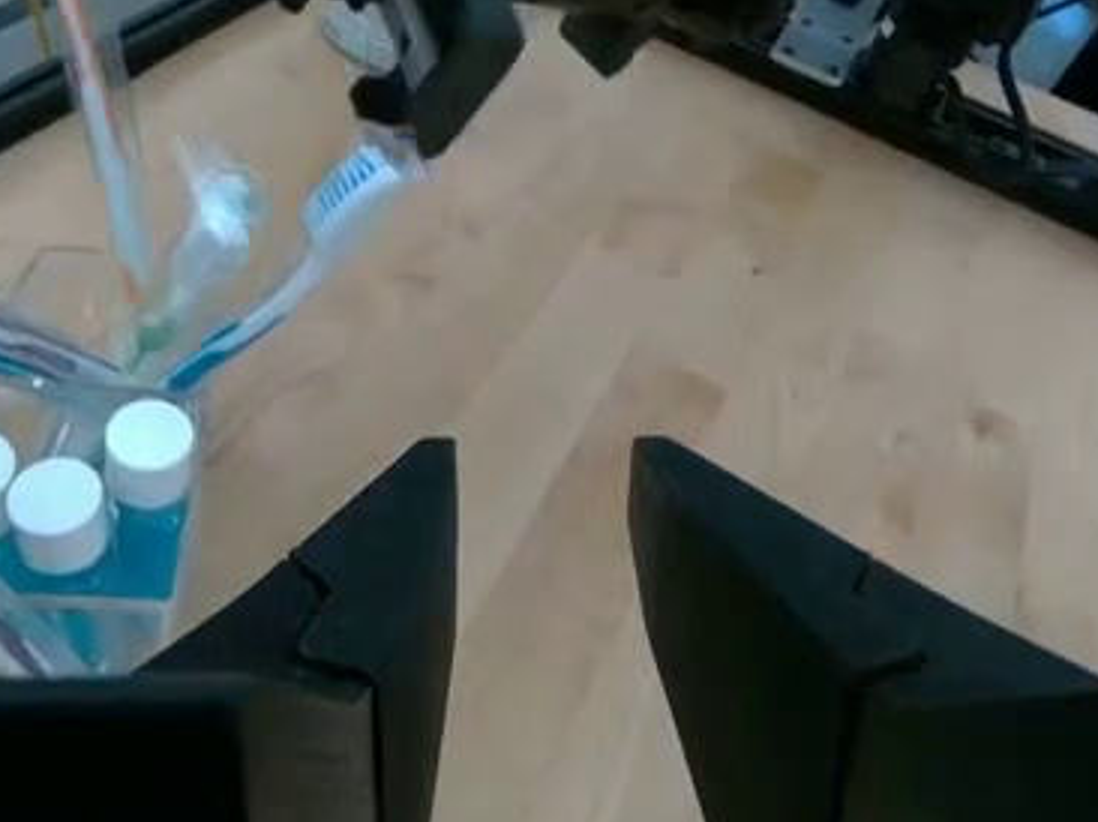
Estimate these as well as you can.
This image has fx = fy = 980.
Hit the white cap located at (x=151, y=427) from its left side, as seen in the image: would it move toward the picture's middle?
Yes.

If air were blown at the white cap located at (x=151, y=427) from the photo's middle outward, which way would the white cap located at (x=151, y=427) be pushed, right or left?
Left.

